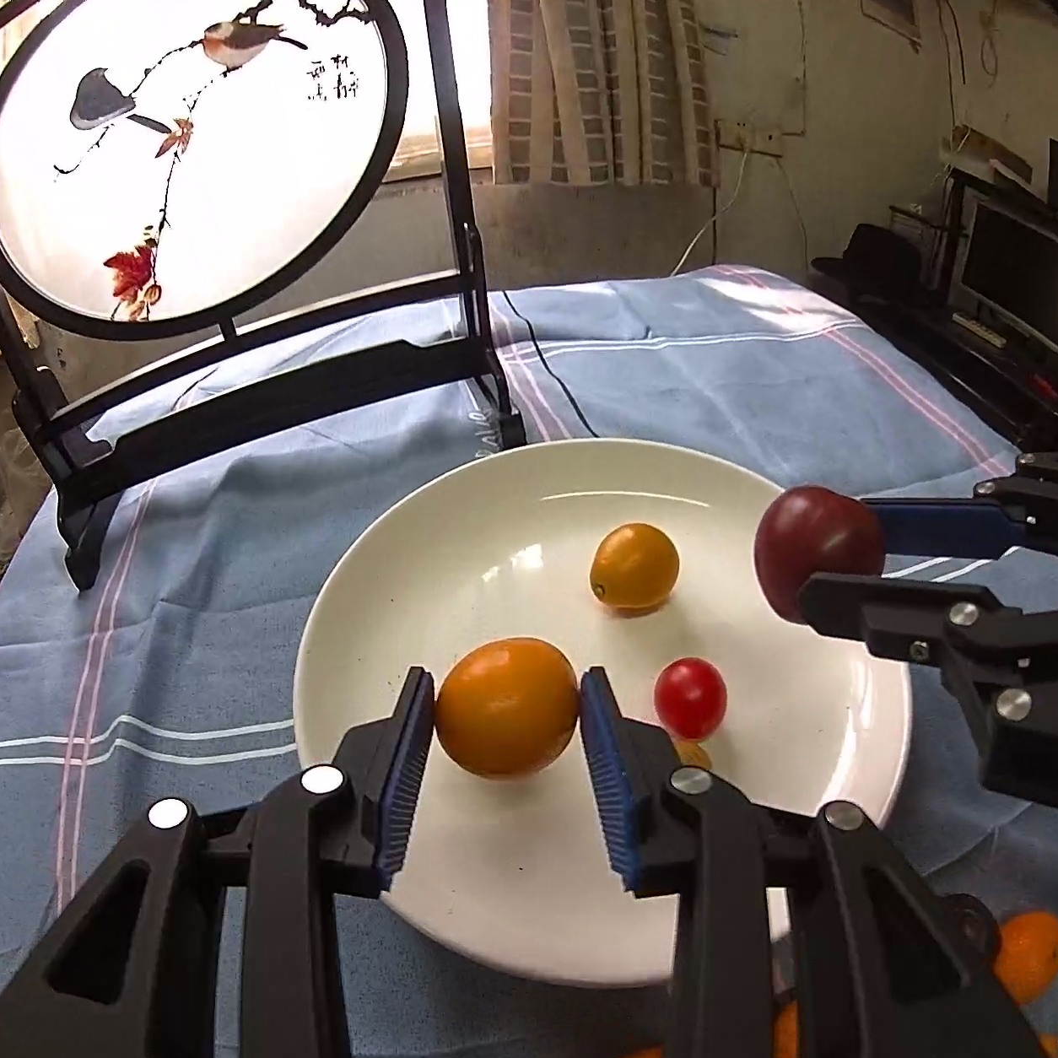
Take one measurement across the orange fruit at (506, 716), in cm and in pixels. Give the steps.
Physical span: about 3.3 cm
Endpoints: (506, 639), (506, 777)
Span in the image = 777 - 639 = 138 px
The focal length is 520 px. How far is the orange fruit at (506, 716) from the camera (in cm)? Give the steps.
Depth = focal length * physical span / span in the image = 520 * 3.3 / 138 = 12.4 cm
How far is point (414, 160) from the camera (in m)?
0.745
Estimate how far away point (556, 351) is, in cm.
43.5
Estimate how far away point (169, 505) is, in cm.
33.0
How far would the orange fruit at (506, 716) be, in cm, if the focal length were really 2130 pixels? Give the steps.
Depth = focal length * physical span / span in the image = 2130 * 3.3 / 138 = 50.9 cm
